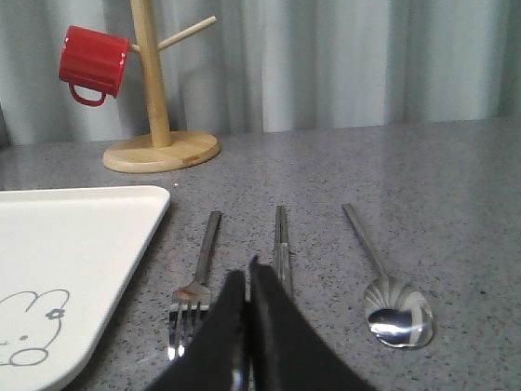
With y growing downward, would a filter keeping objects whose y is greater than the y of the fork at <191, 301> keep the spoon handle at <348, 208>? Answer: No
Taking error as where the robot ended minus where it should be, in image x increasing rightward: if it should be at the fork at <191, 301> but ended at the spoon handle at <348, 208>, is the error positive or negative? Answer: Positive
If you swept your gaze across the photo from one side edge to the other, which edge, left or right, should you start from to reach the tray at <44, 261> as early as possible? Answer: Left
If columns are counted from the image's left edge, is the fork at <191, 301>'s column number minus the spoon handle at <348, 208>'s negative or positive? Answer: Negative
